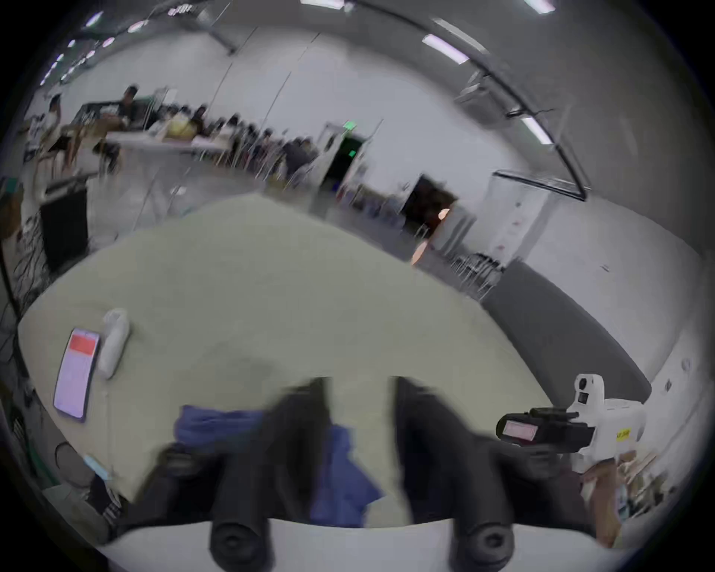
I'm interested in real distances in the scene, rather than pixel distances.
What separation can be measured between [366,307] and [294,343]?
1.149ft

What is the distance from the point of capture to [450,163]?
605.4 cm

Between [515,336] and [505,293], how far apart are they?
14.36 inches

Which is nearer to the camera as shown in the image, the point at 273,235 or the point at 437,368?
the point at 437,368

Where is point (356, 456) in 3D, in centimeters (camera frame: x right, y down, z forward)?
(-0.3, 29.7, 29.4)

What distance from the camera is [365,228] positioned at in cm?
542.7

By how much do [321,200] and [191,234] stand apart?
5.559m

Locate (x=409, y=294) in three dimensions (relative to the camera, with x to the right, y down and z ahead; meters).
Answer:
(0.270, 0.042, 1.086)

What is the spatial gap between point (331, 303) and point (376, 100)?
7338 millimetres

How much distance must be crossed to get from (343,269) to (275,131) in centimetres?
694.2

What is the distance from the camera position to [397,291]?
1.041m

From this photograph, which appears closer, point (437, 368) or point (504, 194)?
point (437, 368)

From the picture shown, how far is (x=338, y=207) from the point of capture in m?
5.938

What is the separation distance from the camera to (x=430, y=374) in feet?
1.943

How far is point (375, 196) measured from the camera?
21.013ft

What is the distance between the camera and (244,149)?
377.1cm

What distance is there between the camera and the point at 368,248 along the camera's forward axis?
148.2 centimetres

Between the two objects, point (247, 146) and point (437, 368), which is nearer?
point (437, 368)

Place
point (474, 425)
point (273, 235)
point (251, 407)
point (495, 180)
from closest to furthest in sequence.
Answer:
1. point (251, 407)
2. point (474, 425)
3. point (273, 235)
4. point (495, 180)

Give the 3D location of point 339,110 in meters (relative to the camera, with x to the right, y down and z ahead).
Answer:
(-0.583, -5.487, 5.097)

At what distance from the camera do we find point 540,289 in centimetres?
107.8

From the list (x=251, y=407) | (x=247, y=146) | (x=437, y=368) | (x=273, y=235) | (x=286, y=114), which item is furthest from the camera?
(x=286, y=114)

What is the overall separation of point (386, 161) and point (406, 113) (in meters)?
1.855
